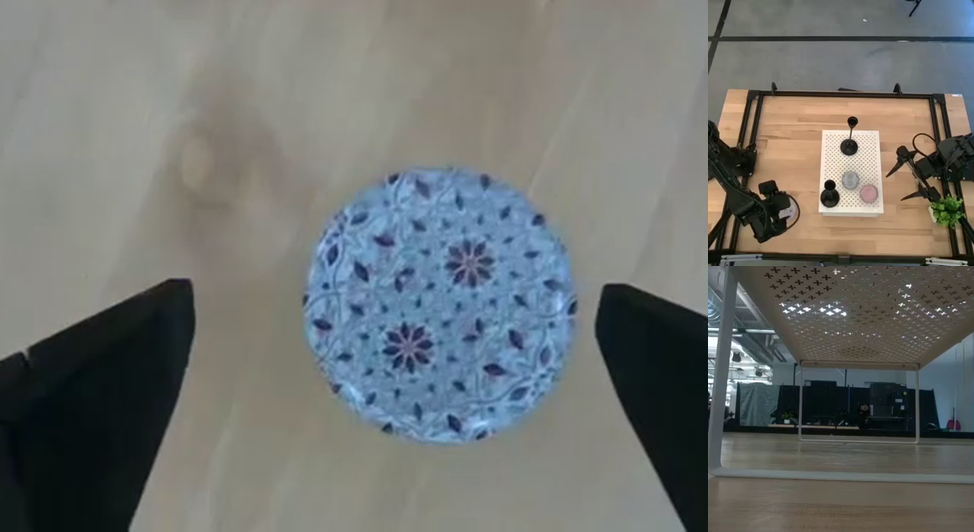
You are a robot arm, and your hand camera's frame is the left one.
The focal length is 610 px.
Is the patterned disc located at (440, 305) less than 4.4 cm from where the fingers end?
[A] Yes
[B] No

A

